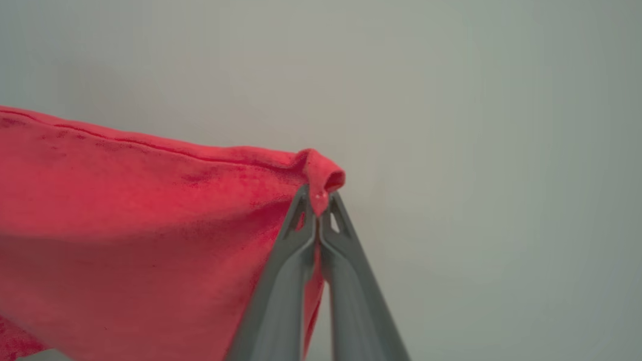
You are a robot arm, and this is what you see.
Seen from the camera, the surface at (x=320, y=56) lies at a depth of 260 millimetres.
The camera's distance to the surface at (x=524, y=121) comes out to 248 millimetres.
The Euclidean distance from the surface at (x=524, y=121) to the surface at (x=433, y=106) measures 75 millimetres.
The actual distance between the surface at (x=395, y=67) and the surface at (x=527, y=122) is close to 117 millimetres.
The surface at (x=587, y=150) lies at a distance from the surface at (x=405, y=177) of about 136 millimetres.
